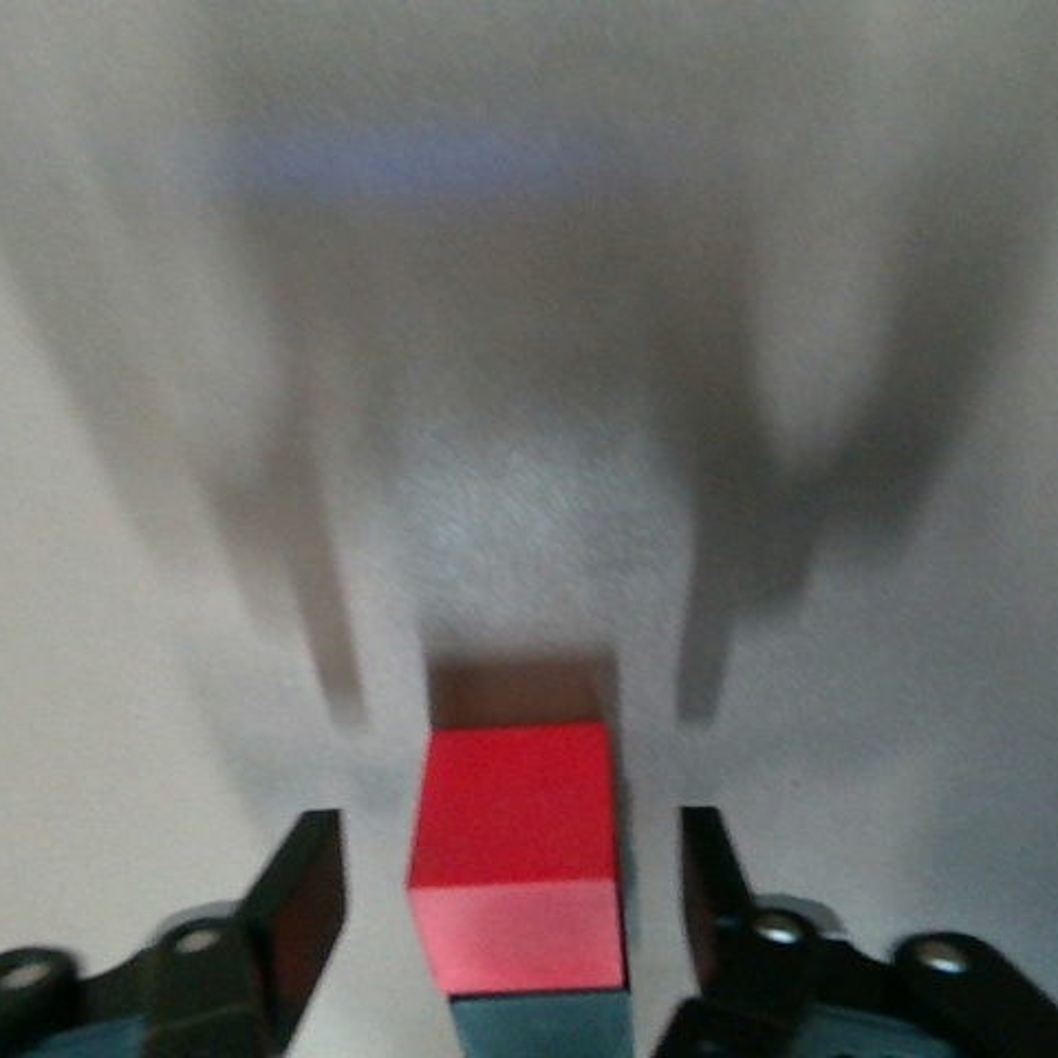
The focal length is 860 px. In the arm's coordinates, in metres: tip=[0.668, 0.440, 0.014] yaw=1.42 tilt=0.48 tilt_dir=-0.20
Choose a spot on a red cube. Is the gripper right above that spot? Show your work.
Red cube: at (514, 893)
Going straight down, the gripper lands at: (511, 842)
Offset right in the picture ≈ 0.003 m
Offset up in the picture ≈ 0.014 m, ignoring height (the point only appears below the landing spot because of the viewpoint)
Picture right, in the arm's axes = (cos(yaw), sin(yaw)) = (cos(1.42), sin(1.42)) = (0.150, 0.989)
Picture up, in the arm's axes = (-sin(yaw), cos(yaw)) = (-0.989, 0.150)
Move = offset right × picture right + offset up × picture up = 0.003 × (0.150, 0.989) + 0.014 × (-0.989, 0.150) = (-0.013, 0.005) m
Goal = tip + move = (0.668, 0.440) + (-0.013, 0.005) = (0.655, 0.445) m
Distance to move = √((-0.013)² + 0.005²) = 0.014 m
Lined up (within 0.02 m)? 0.014 < 0.02, so yes
